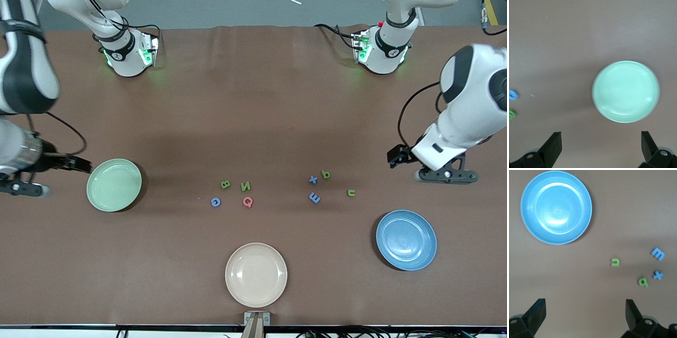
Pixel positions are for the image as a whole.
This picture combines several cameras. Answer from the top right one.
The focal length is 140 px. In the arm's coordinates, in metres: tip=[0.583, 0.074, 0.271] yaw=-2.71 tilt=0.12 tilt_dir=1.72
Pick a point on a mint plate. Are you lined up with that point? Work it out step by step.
Mint plate: at (626, 91)
Where the gripper would land: (608, 83)
Gap right in the picture ≈ 0.055 m
Gap up in the picture ≈ -0.027 m
Picture right, in the arm's axes = (cos(yaw), sin(yaw)) = (cos(-2.71), sin(-2.71)) = (-0.908, -0.418)
Picture up, in the arm's axes = (-sin(yaw), cos(yaw)) = (0.418, -0.908)
Move = gap right × picture right + gap up × picture up = 0.055 × (-0.908, -0.418) + (-0.027) × (0.418, -0.908) = (-0.061, 0.002) m
Target = tip + move = (0.583, 0.074) + (-0.061, 0.002) = (0.522, 0.076) m
Length of the move = √((-0.061)² + 0.002²) = 0.061 m
Lined up (within 0.02 m)? 0.061 ≥ 0.02, so no
